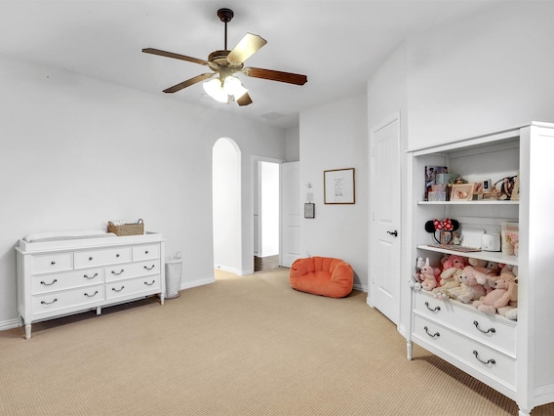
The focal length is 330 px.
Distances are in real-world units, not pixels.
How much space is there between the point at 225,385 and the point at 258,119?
4207mm

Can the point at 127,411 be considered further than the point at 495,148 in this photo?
No

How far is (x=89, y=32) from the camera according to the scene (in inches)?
107

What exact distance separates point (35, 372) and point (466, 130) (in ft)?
11.7

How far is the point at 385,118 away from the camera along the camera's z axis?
3.31 meters

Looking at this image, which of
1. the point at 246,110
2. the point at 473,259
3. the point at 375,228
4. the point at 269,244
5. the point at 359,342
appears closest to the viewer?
the point at 473,259

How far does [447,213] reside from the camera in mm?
2563

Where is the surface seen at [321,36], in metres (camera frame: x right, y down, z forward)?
(0.38, -1.46, 2.85)

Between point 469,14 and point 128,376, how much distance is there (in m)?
3.59

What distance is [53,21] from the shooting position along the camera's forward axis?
2551 mm

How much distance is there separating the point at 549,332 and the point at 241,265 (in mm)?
4100

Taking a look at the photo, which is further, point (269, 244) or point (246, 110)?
point (269, 244)

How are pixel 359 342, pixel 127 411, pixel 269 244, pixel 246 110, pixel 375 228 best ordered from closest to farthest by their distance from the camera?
pixel 127 411
pixel 359 342
pixel 375 228
pixel 246 110
pixel 269 244

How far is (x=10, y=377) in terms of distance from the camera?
7.24 feet

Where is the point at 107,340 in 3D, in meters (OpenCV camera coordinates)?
(-1.46, 1.14, 2.84)

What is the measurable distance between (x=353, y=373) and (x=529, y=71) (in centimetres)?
236

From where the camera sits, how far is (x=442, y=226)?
8.01 feet

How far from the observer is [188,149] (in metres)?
4.58

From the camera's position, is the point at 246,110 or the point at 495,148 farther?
the point at 246,110

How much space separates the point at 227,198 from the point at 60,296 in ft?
10.2

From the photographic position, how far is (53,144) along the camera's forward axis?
337 centimetres

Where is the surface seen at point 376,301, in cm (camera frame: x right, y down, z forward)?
(109, 101, 365)

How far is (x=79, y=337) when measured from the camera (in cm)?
290
